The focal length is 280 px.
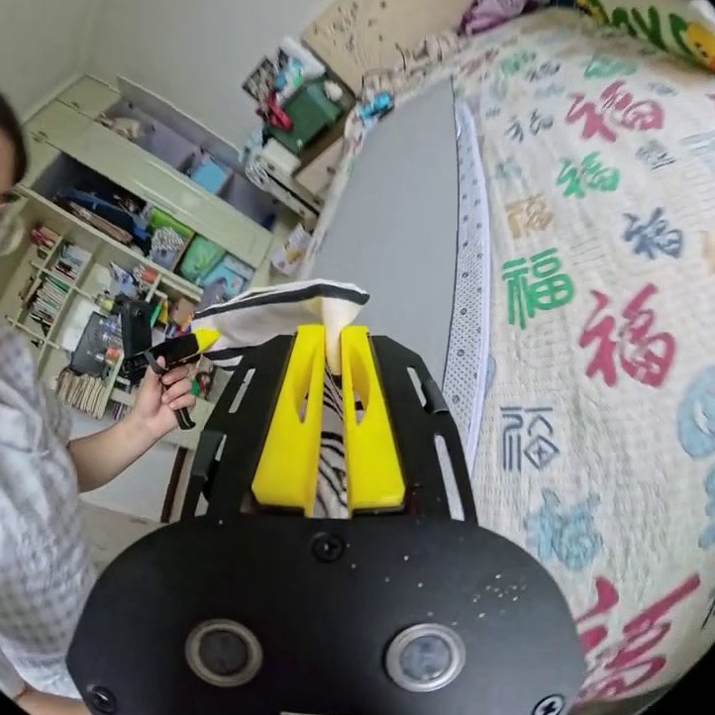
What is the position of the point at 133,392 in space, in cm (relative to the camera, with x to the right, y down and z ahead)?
(-173.9, 31.0, 174.1)

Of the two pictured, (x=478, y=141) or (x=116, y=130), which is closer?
(x=478, y=141)

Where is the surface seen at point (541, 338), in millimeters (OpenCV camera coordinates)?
(235, -21, 315)

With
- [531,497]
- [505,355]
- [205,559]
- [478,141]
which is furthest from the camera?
[478,141]

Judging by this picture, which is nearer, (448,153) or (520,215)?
(520,215)

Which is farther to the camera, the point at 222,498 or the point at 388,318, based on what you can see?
the point at 388,318

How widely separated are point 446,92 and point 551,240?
0.87 m

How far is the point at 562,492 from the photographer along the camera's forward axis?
238mm

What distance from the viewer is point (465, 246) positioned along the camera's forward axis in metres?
0.44

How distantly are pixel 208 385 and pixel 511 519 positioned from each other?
2.93m

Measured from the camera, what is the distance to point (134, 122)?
147.5 centimetres

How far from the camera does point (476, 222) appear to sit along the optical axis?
17.34 inches

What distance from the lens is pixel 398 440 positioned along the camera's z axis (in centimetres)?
7.4

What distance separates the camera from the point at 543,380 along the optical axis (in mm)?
298

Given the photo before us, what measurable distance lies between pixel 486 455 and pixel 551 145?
1.822 ft

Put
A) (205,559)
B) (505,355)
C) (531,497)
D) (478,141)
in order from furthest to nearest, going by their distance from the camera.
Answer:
(478,141) → (505,355) → (531,497) → (205,559)

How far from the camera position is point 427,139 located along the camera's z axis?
0.67m

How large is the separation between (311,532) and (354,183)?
3.503ft

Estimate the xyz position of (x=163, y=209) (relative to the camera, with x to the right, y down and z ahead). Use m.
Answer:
(-1.619, -1.228, 1.781)

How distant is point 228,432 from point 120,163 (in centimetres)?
286.6

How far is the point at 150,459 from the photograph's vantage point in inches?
87.27

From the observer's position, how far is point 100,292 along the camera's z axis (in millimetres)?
1829

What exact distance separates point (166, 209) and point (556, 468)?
274.9 cm
